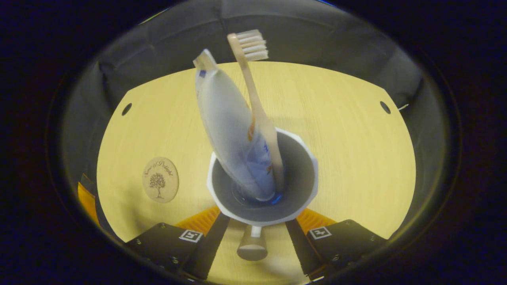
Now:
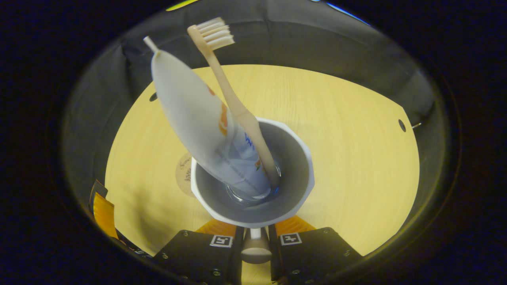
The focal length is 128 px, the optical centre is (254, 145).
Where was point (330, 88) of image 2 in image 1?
[293, 76]
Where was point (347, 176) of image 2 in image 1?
[318, 171]
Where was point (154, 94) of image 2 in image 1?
[126, 107]
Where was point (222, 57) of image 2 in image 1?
[184, 61]
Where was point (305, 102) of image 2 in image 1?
[260, 94]
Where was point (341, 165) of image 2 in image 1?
hidden
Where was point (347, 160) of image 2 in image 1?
[315, 152]
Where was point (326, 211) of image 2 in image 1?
hidden
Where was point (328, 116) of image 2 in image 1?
[288, 105]
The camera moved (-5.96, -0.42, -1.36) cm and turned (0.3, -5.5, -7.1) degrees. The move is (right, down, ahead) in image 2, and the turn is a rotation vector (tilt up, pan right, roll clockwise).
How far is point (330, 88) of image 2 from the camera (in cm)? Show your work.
Same point in image 1: (293, 76)
Lens distortion: too large to triangulate
Estimated depth: about 26.0 cm
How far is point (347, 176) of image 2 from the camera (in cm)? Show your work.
Same point in image 1: (318, 171)
Lens distortion: too large to triangulate
Estimated depth: about 17.9 cm
